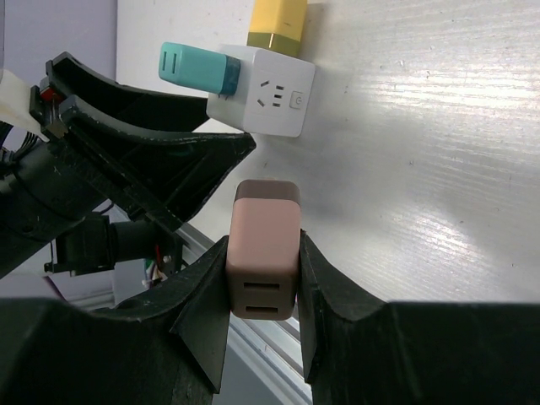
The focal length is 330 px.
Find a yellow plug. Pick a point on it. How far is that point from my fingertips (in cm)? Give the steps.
Where the fingertips would meet: pixel (265, 241), depth ≈ 14.9 cm
Yellow plug: pixel (276, 25), depth ≈ 24.1 cm
Ahead = object depth − fingertip depth = 24.1 − 14.9 = 9.2 cm
Right of the fingertips ≈ 0.5 cm
Down from the fingertips ≈ -14.7 cm
Straight-line distance = √(ahead² + right² + down²) = √(9.2² + 0.5² + (-14.7)²) = 17.3 cm
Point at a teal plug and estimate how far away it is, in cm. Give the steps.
Pixel: (188, 67)
Edges: (159, 60), (238, 77)
Apparent size = √((238 − 159)² + (77 − 60)²) = 81 px
True size ≈ 5.5 cm
Depth = focal length × true size / apparent size = 330 × 5.5 / 81 = 22.4 cm
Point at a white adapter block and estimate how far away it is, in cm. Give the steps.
Pixel: (268, 101)
Edges: (252, 133), (268, 51)
Apparent size = √((268 − 252)² + (133 − 51)²) = 84 px
True size ≈ 5.7 cm
Depth = focal length × true size / apparent size = 330 × 5.7 / 84 = 22.4 cm
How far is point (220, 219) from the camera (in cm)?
38.8
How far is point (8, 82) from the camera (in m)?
0.19
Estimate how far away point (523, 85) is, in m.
0.15
